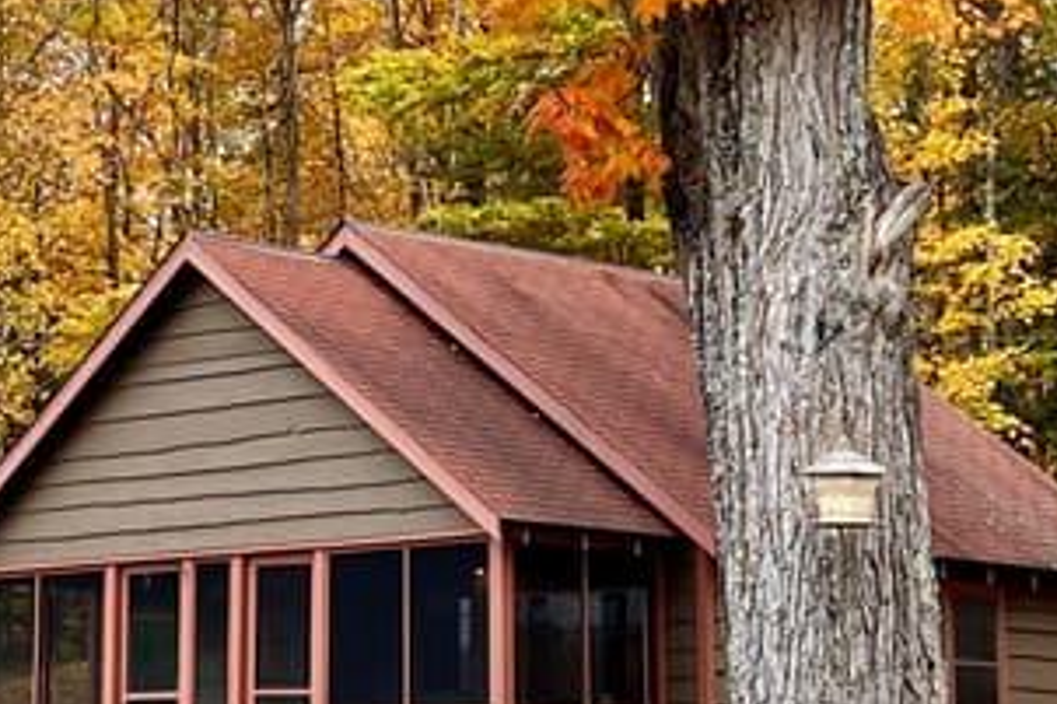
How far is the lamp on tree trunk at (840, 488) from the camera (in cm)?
779.7
